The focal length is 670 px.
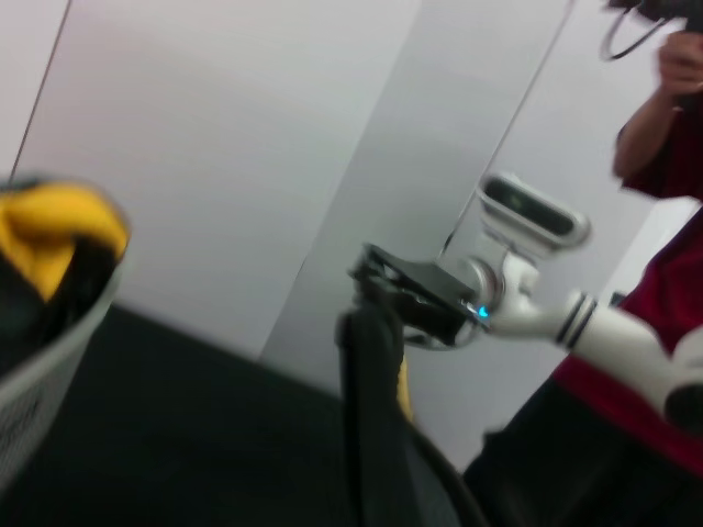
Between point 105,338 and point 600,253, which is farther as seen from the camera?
point 600,253

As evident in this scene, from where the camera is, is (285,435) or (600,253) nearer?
(285,435)

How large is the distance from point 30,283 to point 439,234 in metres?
0.685

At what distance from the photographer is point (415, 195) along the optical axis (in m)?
1.013

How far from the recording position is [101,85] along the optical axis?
2.773 feet

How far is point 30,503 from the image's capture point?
0.538 metres

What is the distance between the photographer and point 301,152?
0.898 metres

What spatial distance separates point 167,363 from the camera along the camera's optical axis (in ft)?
2.823

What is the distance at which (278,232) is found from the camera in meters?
0.928

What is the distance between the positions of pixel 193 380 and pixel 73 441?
0.732 ft

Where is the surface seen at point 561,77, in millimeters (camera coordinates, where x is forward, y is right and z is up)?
(985, 317, 278)

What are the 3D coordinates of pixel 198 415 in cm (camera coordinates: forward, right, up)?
(77.2, -16.8, -17.1)

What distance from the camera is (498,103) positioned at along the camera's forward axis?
982 millimetres

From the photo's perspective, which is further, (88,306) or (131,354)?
(131,354)

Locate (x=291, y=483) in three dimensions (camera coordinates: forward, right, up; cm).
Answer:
(71.9, -5.6, -23.2)

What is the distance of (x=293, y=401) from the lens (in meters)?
0.901

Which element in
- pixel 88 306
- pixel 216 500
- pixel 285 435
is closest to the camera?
pixel 88 306

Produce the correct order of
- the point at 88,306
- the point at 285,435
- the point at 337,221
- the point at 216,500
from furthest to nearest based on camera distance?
the point at 337,221
the point at 285,435
the point at 216,500
the point at 88,306

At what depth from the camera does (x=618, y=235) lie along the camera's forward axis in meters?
1.099

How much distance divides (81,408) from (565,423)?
604mm

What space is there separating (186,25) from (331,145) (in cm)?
23.4

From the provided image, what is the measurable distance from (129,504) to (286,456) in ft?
0.708

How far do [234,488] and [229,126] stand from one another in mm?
457
